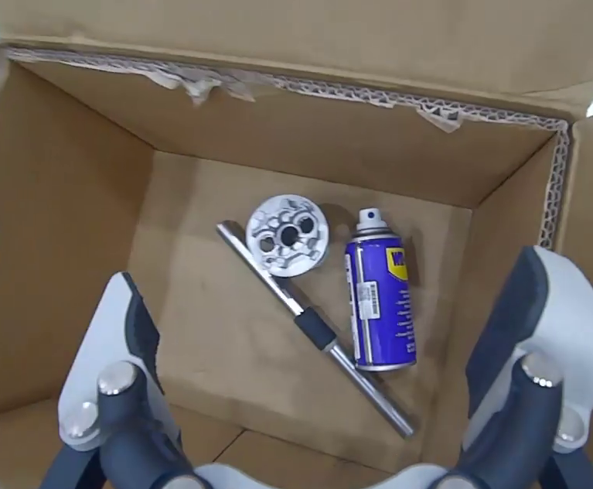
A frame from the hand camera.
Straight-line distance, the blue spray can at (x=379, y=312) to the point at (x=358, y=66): 16.0 cm.
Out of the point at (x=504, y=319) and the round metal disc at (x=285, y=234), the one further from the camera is the round metal disc at (x=285, y=234).
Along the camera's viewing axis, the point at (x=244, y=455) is 27.5 cm out.
